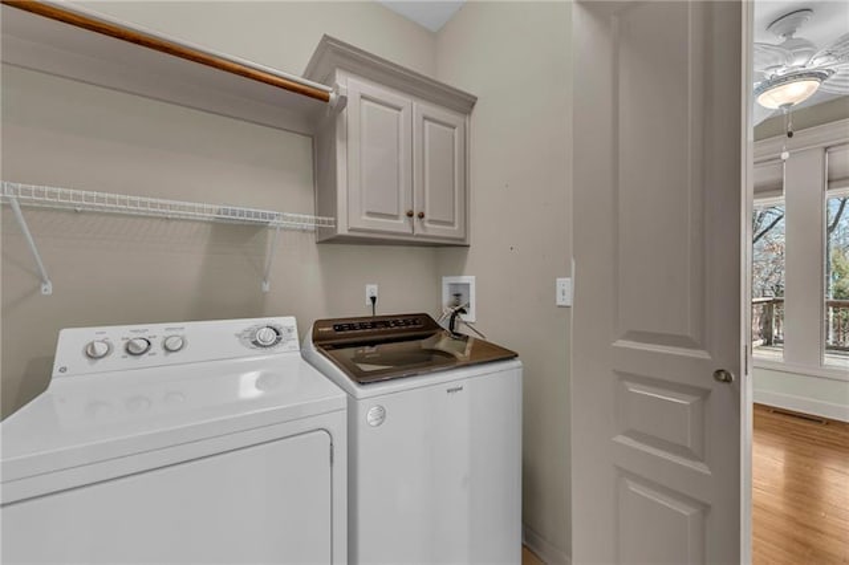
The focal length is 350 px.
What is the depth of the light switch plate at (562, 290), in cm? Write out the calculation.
Opposite edges: (563, 277), (563, 307)
True span ≈ 12.6 cm
Span in the image = 307 − 277 = 30 px
Distance from the camera = focal length × true span / span in the image = 350 × 12.6 / 30 = 147.0 cm
